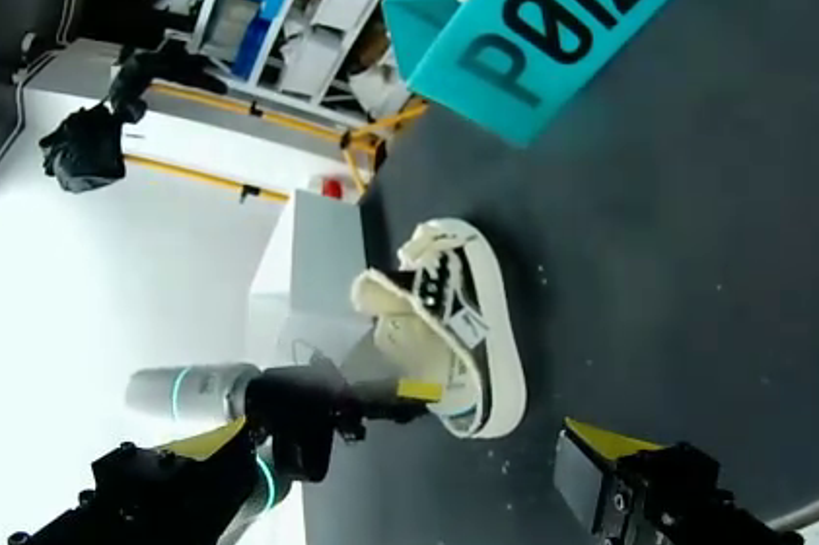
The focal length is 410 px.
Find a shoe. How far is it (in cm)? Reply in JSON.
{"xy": [438, 310], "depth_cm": 37.3}
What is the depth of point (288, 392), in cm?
37.2
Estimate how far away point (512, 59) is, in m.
0.33
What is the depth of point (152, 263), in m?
1.77
